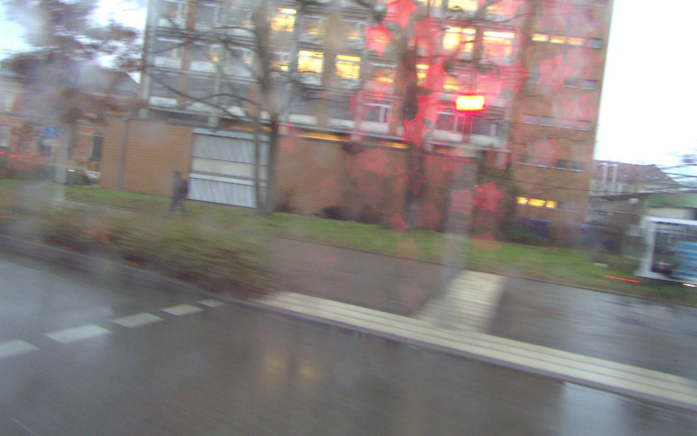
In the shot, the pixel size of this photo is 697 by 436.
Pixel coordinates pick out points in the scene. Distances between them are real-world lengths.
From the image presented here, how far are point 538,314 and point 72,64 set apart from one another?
1029 cm

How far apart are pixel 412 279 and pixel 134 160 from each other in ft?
87.4

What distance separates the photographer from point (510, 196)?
22.6 meters

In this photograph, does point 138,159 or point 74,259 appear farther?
point 138,159

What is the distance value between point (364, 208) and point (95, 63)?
19.8m

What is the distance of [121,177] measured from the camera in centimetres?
3035

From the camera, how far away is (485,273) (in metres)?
11.1

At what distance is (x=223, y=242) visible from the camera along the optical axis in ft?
24.6

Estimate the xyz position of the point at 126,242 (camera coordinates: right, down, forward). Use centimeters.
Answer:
(-388, 41, 786)

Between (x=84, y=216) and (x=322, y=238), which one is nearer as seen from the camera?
(x=84, y=216)

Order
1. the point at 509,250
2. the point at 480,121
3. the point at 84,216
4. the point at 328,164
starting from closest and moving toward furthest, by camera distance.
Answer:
1. the point at 480,121
2. the point at 84,216
3. the point at 509,250
4. the point at 328,164

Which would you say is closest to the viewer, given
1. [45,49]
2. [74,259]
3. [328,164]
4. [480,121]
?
[480,121]

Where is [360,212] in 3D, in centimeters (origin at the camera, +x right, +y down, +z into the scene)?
(74, -32, 2533)

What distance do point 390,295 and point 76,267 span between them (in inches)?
215

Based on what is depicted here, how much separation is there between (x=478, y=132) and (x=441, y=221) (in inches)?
791

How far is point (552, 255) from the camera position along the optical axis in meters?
17.7

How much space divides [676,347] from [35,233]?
11479mm

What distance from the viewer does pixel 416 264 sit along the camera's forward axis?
37.4 ft

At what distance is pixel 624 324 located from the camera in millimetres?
7381

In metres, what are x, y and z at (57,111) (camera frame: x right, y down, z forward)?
(-5.82, -2.05, 9.04)

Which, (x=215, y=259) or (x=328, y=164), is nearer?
(x=215, y=259)

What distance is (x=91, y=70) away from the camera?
9.19 metres

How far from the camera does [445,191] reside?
27.1m
